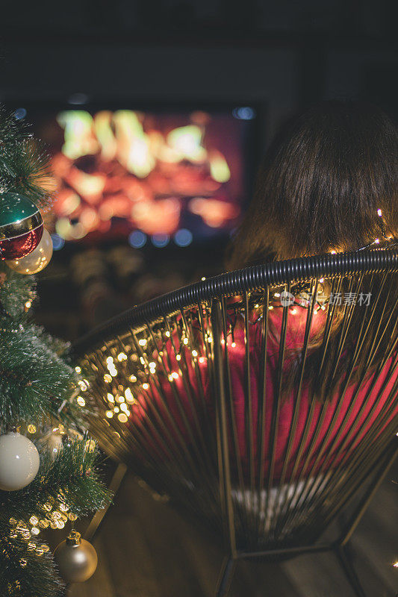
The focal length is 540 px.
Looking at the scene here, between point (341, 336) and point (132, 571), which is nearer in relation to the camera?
point (341, 336)

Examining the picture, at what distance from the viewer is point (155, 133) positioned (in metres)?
2.80

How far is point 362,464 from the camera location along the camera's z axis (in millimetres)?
917

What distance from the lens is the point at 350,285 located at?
692 millimetres

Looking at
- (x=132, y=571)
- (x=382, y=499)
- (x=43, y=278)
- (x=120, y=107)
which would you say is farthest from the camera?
(x=120, y=107)

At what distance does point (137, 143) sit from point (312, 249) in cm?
212

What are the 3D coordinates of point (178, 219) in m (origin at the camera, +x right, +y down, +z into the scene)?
(-0.11, -0.43, 2.94)

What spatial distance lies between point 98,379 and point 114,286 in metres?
1.95

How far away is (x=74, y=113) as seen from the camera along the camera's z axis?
8.73 feet

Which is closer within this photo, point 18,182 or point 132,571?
point 18,182

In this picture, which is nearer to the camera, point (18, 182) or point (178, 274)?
point (18, 182)

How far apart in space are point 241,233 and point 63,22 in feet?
7.18

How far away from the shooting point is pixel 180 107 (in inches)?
111

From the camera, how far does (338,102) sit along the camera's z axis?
93cm

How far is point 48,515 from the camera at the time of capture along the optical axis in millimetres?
801

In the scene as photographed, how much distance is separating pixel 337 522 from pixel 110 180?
6.60ft

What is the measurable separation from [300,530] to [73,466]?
16.8 inches

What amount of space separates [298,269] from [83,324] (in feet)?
7.16

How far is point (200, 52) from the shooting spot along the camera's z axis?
2873 millimetres

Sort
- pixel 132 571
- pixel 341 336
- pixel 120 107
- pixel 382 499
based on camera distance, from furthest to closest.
pixel 120 107
pixel 382 499
pixel 132 571
pixel 341 336

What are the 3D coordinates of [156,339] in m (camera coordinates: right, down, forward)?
(-0.06, 0.06, 0.79)

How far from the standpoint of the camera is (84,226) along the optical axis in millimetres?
2793

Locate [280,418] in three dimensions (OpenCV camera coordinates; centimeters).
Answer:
(12, 18, 81)
